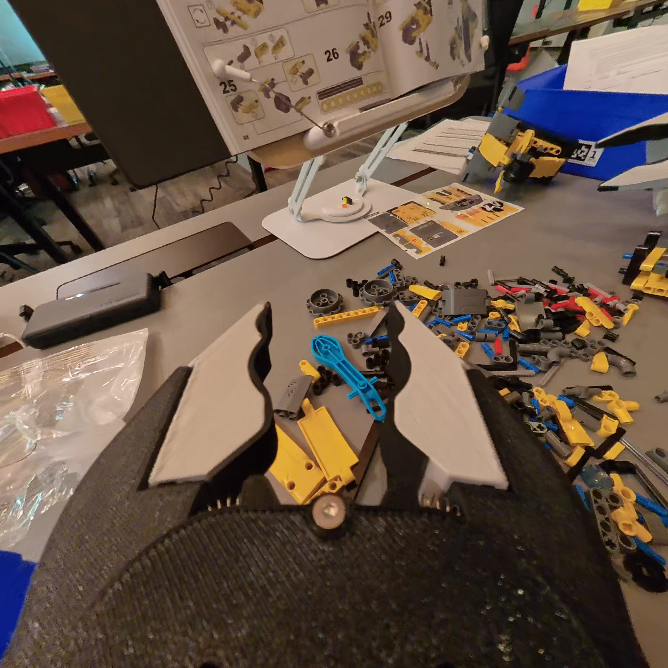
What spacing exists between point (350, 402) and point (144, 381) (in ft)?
0.64

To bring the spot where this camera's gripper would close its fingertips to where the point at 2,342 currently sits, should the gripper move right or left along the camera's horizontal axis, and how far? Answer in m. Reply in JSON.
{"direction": "left", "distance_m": 0.378}

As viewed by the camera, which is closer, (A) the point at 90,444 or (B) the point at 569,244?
(A) the point at 90,444

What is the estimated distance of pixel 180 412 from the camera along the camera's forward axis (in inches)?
3.00

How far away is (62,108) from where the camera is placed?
3.479 feet

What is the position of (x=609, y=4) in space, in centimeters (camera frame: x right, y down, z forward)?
(249.7, -299.7, 254.5)

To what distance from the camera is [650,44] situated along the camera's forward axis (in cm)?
45.7

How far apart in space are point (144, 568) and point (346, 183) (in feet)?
1.82

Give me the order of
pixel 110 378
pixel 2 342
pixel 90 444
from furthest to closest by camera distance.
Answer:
pixel 2 342, pixel 110 378, pixel 90 444

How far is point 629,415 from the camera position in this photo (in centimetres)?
19.0

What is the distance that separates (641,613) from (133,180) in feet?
1.25

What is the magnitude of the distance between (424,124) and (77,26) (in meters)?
2.21

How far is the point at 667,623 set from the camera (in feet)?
0.44

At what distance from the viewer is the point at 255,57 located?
0.713 ft

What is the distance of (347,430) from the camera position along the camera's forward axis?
212mm

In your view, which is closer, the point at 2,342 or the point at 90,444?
the point at 90,444

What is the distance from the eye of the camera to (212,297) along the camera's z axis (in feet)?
1.10

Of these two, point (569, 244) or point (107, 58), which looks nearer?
point (107, 58)

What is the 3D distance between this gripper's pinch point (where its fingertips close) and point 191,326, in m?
0.22

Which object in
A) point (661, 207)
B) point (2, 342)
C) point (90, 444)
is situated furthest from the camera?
point (2, 342)

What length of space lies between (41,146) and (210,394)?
1721 mm

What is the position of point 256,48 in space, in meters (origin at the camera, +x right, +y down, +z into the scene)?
(-0.060, -0.220, 0.216)

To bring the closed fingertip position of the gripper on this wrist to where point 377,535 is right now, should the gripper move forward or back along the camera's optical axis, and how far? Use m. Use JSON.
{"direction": "back", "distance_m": 0.104}

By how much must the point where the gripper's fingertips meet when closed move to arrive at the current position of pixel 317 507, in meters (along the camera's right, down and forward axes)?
(-0.003, 0.049, -0.098)

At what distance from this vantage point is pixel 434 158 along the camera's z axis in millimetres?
551

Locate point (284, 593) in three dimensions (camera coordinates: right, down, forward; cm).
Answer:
(-0.8, 3.9, 4.2)

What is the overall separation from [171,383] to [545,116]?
609 millimetres
